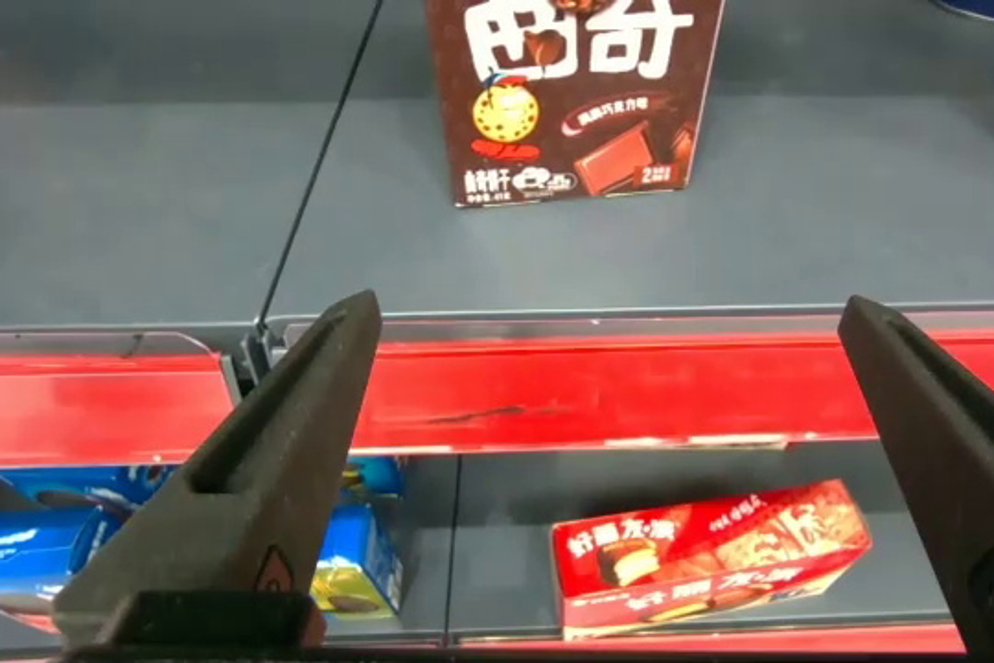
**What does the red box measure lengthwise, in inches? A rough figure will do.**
10

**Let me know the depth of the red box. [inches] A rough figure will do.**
18

